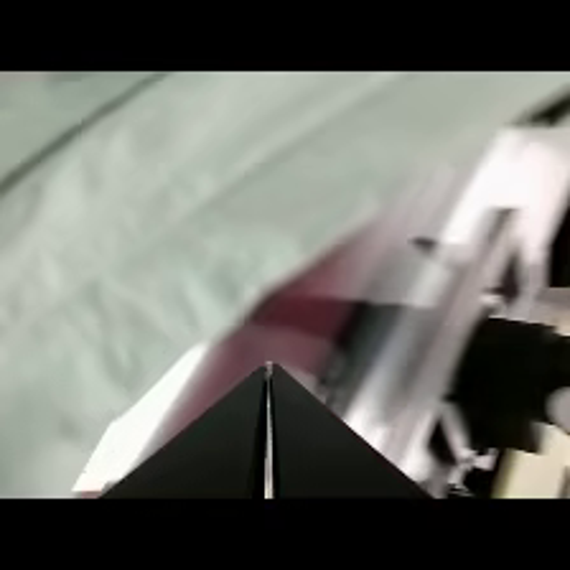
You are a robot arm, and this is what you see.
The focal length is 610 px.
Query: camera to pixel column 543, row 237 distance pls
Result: Around 80.0 cm
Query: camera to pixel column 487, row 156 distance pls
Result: Around 58.4 cm
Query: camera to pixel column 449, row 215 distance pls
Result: Around 55.1 cm
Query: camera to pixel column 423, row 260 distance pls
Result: Around 52.8 cm
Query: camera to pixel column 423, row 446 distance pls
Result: Around 56.0 cm
